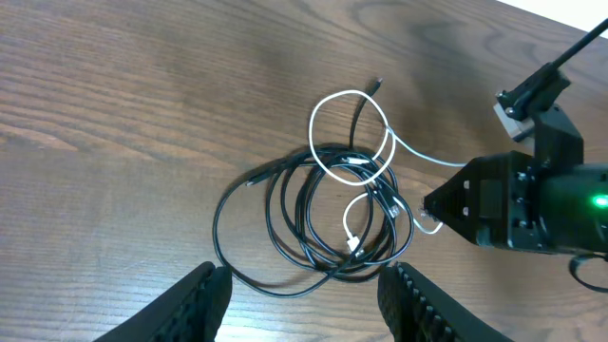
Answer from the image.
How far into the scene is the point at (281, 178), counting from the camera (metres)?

0.370 metres

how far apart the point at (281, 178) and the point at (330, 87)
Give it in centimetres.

13.8 centimetres

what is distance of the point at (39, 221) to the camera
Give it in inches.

11.5 inches

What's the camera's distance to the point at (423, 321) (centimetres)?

6.2 centimetres

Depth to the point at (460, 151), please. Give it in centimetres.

45.6 centimetres

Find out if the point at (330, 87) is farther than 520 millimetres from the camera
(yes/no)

no

